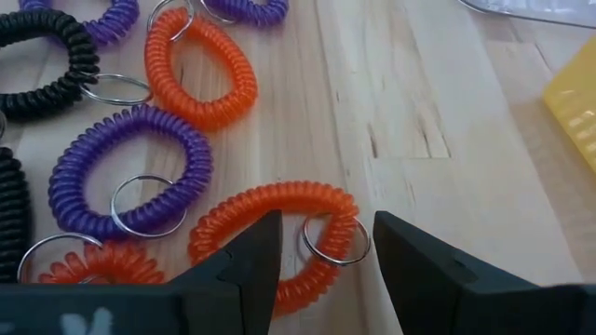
Question: Is the purple keychain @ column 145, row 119 too wide for the fingers, given they open to 10 centimetres?
Answer: No

Question: In this wrist-camera shot, is the yellow tray @ column 570, row 92 to the right or the left of the purple keychain?
Answer: Right

Question: How do I get the coil @ column 303, row 196 to the location of the yellow tray @ column 570, row 92? Answer in camera directions: left/right, up/down, forward/back.
Answer: Right 13.1 centimetres, up 4.8 centimetres, forward 3.5 centimetres

Question: With respect to the image's vertical axis, is the purple keychain displaced down or up from the coil?
Answer: Up

